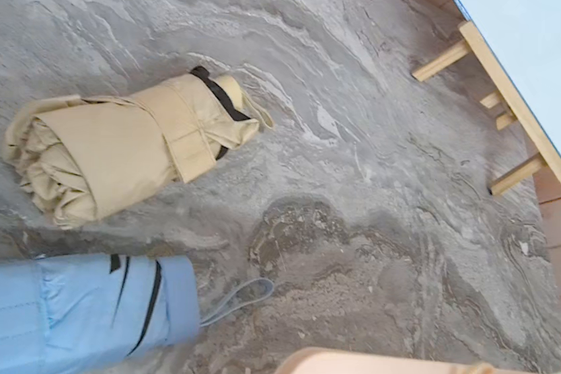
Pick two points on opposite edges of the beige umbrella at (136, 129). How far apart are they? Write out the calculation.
Actual size ≈ 16.0 cm
Opposite edges: (20, 179), (240, 86)
Size in the image = √((240 − 20)² + (179 − 86)²) = 239 px
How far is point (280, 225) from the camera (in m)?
0.386
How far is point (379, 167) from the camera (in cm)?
48.1
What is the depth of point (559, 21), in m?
0.483
